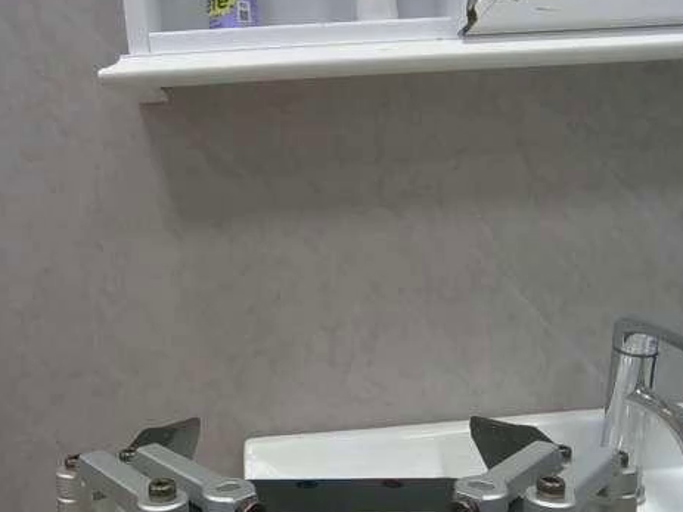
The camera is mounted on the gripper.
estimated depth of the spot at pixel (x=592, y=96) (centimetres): 62
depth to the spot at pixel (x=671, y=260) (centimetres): 66
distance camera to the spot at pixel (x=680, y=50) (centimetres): 51
